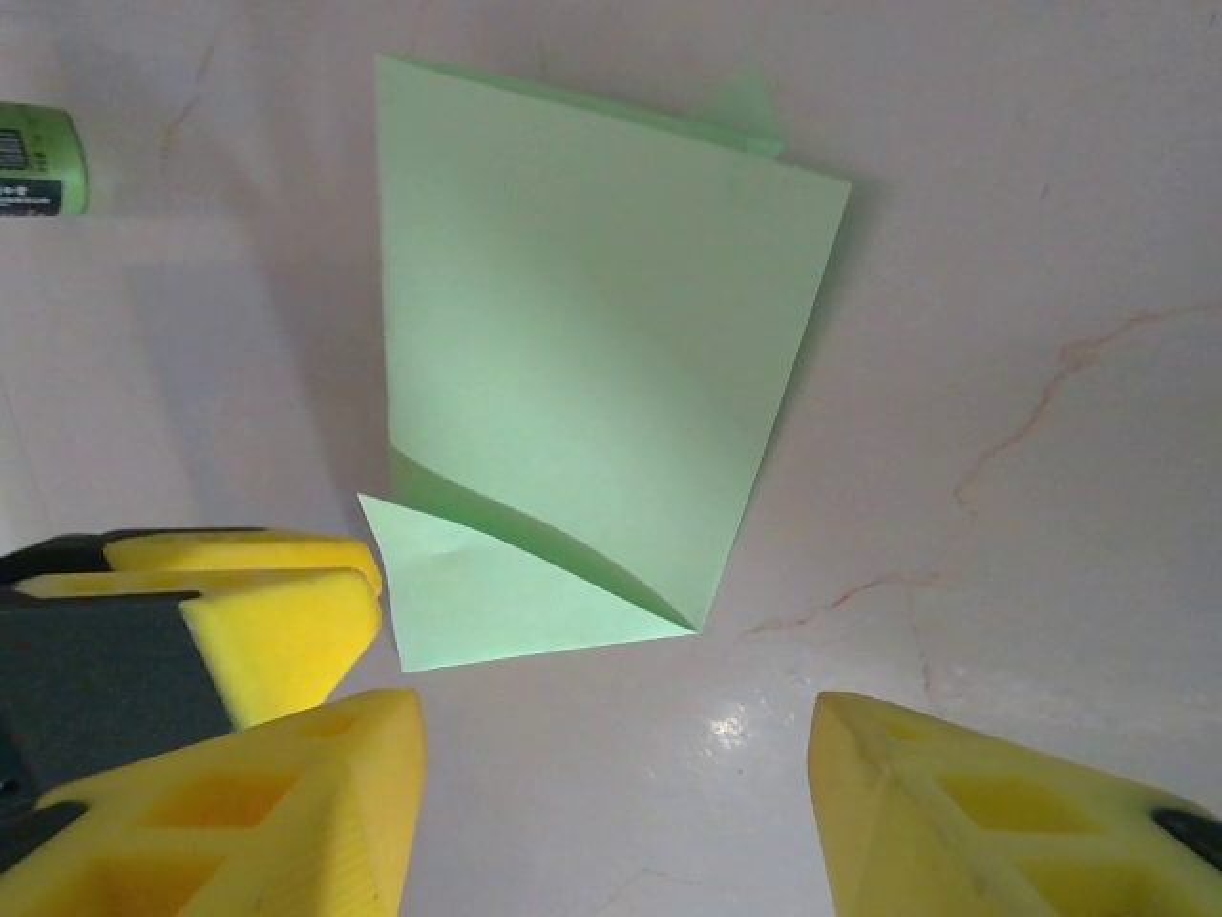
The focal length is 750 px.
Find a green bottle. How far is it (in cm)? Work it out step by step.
Position in the image: (33, 161)
Opposite edges: (44, 107), (44, 216)
Size in the image = 216 − 107 = 109 px
True size ≈ 4.8 cm
Depth = focal length × true size ÷ size in the image = 750 × 4.8 ÷ 109 = 33.0 cm
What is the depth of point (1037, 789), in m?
0.070
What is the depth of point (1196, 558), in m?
0.106
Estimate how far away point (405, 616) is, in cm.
23.9
